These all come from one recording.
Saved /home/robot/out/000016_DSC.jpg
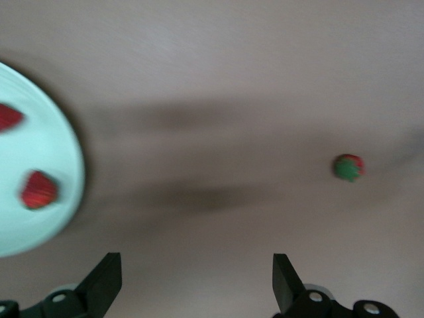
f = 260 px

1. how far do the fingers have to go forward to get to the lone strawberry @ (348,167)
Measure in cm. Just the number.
14.4
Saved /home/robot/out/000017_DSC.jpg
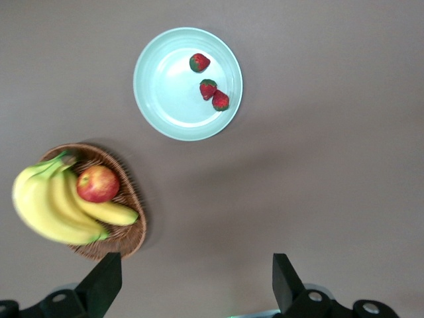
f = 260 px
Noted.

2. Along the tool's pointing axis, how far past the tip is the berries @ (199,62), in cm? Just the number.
30.1
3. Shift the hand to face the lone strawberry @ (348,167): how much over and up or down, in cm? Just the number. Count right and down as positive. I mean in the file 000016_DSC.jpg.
(+16.9, -4.3)
